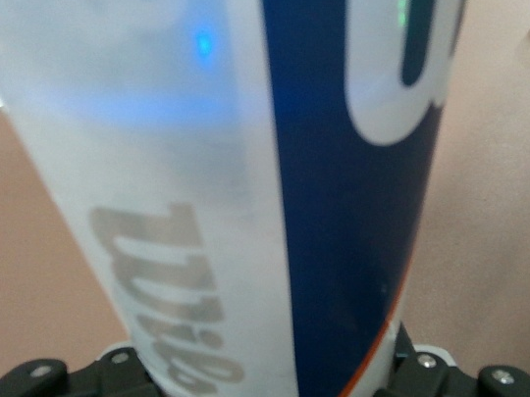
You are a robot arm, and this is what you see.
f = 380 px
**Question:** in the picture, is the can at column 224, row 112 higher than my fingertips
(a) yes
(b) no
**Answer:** (a) yes

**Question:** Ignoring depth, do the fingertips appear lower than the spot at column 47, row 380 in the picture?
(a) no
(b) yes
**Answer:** (a) no

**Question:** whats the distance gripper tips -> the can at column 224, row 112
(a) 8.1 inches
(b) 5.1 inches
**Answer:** (b) 5.1 inches

